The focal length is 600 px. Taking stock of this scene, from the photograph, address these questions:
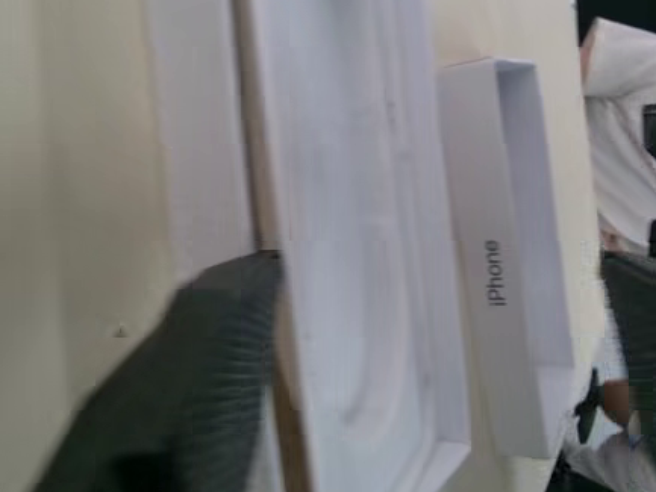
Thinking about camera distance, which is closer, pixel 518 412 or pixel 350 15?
pixel 350 15

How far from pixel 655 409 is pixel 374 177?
0.11 metres

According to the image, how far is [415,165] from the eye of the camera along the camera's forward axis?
18.9cm

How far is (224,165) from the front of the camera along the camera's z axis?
104 mm

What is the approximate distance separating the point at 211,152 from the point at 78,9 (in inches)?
1.40

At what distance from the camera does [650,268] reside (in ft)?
0.28

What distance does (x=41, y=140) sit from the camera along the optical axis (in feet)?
0.34

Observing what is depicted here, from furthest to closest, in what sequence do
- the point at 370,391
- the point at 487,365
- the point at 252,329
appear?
1. the point at 487,365
2. the point at 370,391
3. the point at 252,329

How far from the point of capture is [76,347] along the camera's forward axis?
108 millimetres

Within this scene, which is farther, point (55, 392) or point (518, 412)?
point (518, 412)

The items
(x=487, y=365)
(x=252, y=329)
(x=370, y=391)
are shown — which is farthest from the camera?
(x=487, y=365)

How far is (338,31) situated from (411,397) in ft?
0.36

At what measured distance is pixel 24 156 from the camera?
0.10m

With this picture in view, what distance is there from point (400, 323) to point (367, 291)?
0.02 meters

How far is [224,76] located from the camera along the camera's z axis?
3.98 inches

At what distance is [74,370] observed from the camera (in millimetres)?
107

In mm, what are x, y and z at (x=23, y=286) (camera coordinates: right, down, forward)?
(-49, 7, 101)

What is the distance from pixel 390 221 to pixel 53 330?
10.3 cm

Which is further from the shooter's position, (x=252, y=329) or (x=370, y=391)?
(x=370, y=391)

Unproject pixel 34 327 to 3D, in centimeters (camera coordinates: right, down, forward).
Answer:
(-4.8, 1.3, 10.2)

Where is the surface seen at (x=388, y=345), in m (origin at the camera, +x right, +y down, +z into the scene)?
(0.018, 0.029, 0.174)

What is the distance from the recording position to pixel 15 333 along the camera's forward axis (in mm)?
100

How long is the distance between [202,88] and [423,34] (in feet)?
0.34
